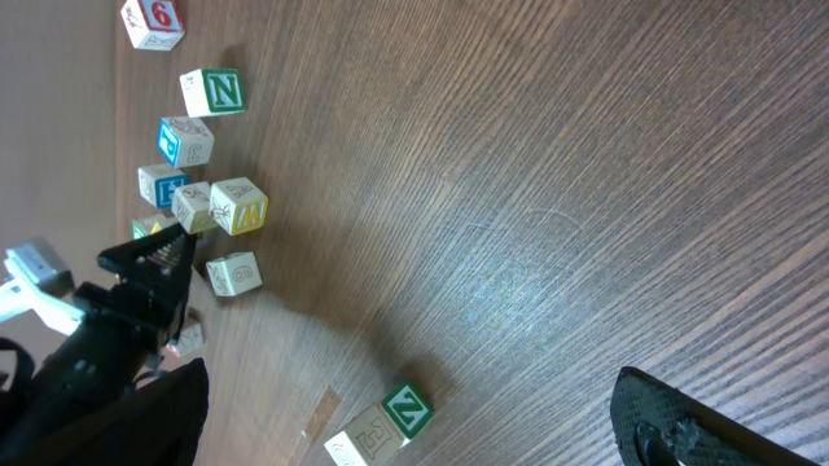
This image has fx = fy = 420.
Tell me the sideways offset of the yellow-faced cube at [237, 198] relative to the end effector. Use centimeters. Left 12.8 centimeters
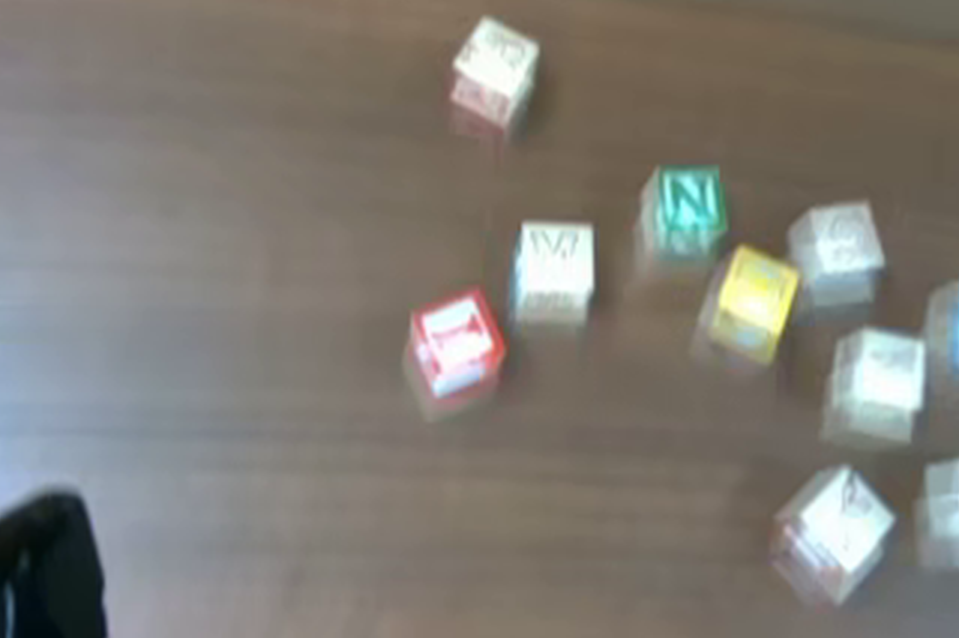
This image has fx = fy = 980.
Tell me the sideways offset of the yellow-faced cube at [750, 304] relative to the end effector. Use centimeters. Right 7.4 centimeters
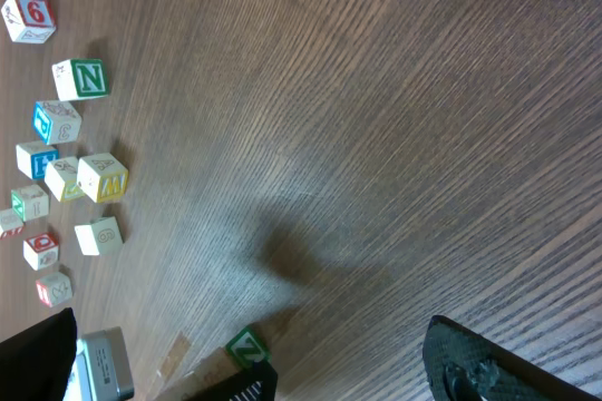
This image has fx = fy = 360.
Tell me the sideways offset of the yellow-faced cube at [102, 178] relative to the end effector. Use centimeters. Left 12.7 centimeters
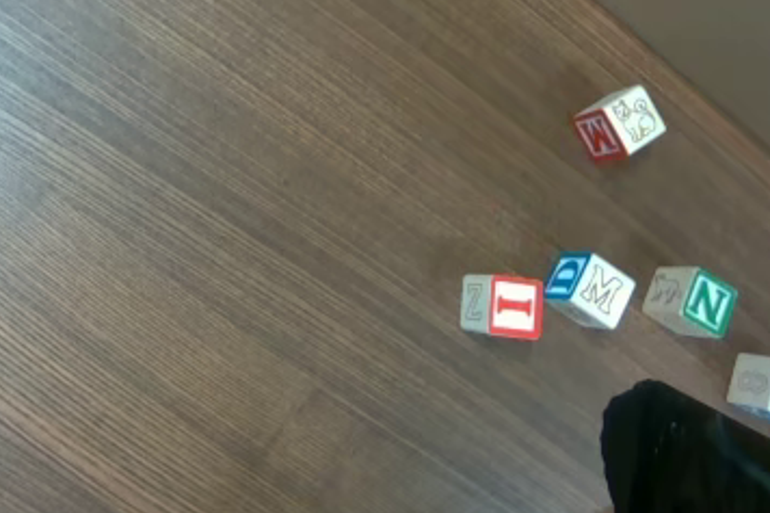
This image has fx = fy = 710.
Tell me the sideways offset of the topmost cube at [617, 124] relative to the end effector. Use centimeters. Right 18.1 centimeters
